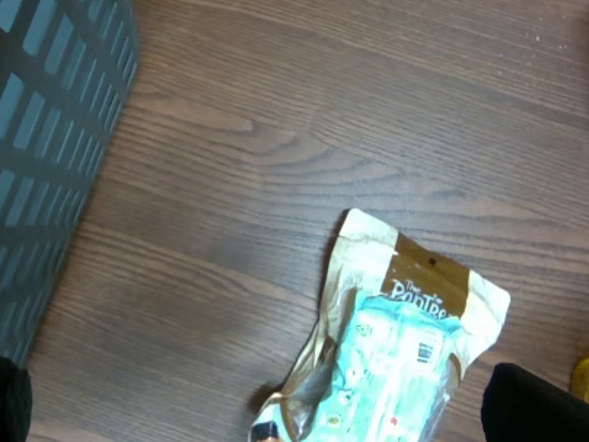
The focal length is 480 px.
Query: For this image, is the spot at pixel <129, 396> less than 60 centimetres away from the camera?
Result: Yes.
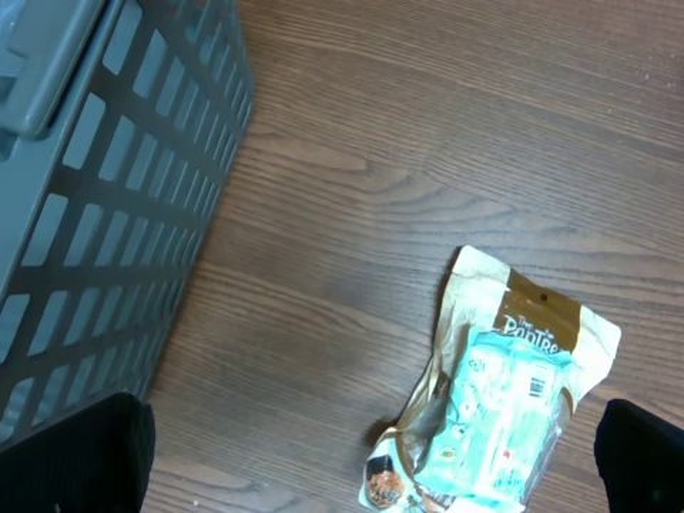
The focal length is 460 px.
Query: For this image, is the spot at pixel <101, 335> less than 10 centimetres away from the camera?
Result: No.
